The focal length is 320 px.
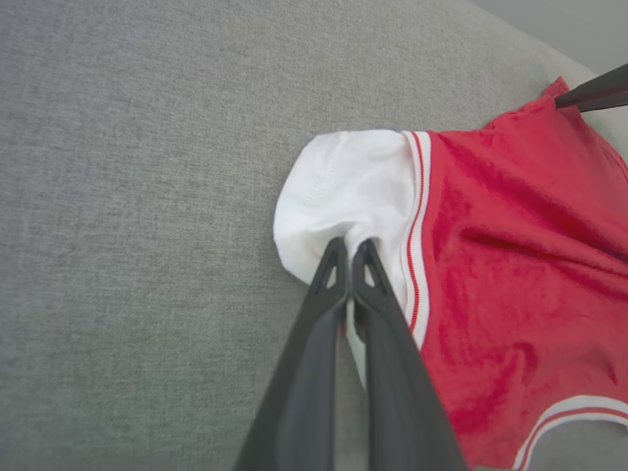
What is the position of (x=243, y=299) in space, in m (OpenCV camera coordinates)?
(-0.030, 0.028, 0.143)

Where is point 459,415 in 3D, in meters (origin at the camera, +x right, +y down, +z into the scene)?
(0.071, 0.088, 0.152)

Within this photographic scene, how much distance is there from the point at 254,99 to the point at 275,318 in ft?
0.375

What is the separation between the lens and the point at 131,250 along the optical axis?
0.134 m

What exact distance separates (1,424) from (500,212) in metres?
0.255

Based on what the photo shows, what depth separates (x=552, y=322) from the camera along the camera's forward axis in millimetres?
191

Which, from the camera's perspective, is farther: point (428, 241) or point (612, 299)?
point (612, 299)

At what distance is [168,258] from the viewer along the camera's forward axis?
0.451 feet

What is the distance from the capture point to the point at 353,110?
0.193m

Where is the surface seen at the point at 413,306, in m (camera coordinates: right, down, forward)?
(0.049, 0.035, 0.157)

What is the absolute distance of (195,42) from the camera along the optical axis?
0.171 metres

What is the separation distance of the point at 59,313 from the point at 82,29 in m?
0.132

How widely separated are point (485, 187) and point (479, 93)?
100mm

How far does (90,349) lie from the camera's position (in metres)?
0.122

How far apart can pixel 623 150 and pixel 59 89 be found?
51.8 centimetres

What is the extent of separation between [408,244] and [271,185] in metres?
0.076

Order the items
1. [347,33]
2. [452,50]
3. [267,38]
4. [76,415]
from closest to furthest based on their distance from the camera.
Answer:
[76,415]
[267,38]
[347,33]
[452,50]

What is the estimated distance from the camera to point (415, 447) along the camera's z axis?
0.170 ft

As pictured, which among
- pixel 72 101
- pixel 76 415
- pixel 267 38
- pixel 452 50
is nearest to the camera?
pixel 76 415

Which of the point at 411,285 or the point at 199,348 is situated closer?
the point at 199,348

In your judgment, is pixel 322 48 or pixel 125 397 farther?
pixel 322 48

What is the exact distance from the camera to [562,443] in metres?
0.188

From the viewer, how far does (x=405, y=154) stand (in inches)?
6.80
